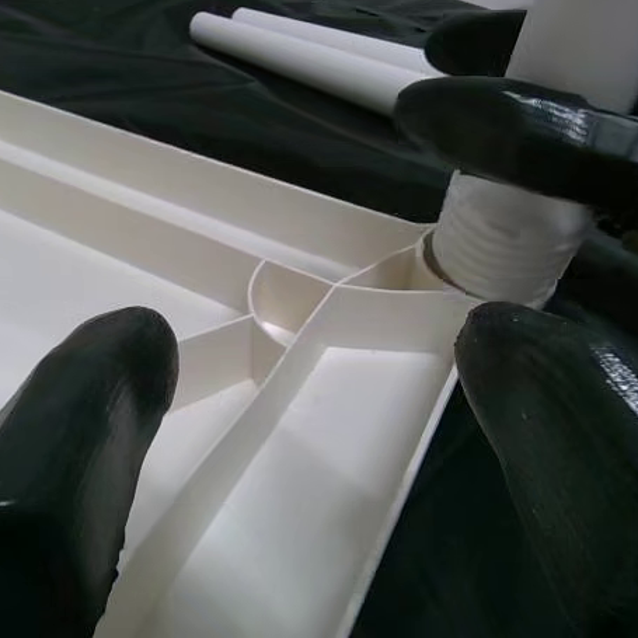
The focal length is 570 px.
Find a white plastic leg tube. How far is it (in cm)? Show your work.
Position in the image: (368, 83)
Edge pixels: (298, 80), (309, 43)
Size in the image = √((309 - 298)² + (80 - 43)²) = 39 px
Real size ≈ 2.6 cm
Depth = focal length × real size / size in the image = 570 × 2.6 / 39 = 38.0 cm
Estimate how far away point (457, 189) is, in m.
0.203
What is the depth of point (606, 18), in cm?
14.5
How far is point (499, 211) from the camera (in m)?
0.188
